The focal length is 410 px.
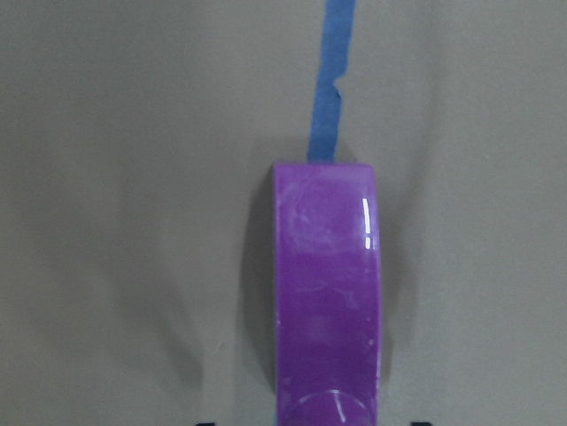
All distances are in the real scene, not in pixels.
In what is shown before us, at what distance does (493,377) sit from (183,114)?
157 mm

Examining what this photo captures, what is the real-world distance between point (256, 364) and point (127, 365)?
50 mm

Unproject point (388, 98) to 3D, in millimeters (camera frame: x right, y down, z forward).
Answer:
(36, -40, 143)

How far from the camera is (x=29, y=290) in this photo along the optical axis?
15.2 centimetres

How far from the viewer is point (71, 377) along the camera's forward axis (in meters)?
0.159

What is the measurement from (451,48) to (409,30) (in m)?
0.016

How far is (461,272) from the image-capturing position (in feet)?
0.512

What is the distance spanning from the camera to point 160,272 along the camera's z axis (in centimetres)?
15.2

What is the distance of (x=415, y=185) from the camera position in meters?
0.149

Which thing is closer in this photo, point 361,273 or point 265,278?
point 361,273

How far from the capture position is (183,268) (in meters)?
0.152

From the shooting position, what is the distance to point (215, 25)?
136 millimetres

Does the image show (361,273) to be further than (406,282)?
No

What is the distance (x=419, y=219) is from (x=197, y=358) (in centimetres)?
10.0

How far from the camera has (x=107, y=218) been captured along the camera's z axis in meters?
0.148

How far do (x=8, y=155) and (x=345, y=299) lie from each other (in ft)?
0.406

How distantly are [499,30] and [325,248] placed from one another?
3.79 inches

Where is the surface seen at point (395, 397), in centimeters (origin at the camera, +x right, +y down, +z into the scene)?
(4.5, 7.3, 16.6)

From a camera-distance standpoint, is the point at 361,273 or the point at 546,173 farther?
the point at 546,173

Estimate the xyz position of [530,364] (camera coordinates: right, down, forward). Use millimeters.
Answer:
(99, 60, 165)

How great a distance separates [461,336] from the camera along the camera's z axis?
0.161 metres
